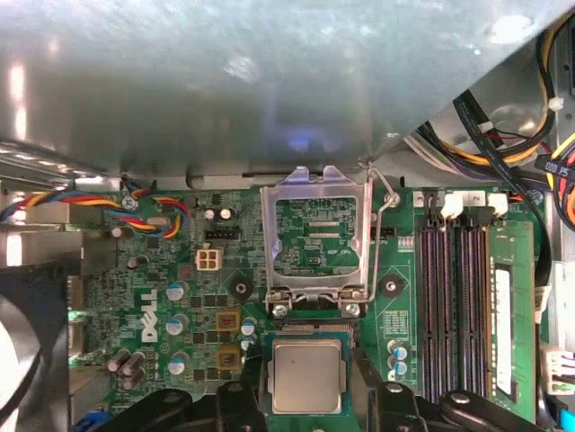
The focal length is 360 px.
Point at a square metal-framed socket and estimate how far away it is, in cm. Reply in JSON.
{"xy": [344, 290], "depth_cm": 17.5}
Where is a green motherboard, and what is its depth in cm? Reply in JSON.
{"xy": [156, 285], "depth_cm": 18.0}
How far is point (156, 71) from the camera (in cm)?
6.5
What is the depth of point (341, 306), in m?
0.177
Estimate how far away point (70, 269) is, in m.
0.150
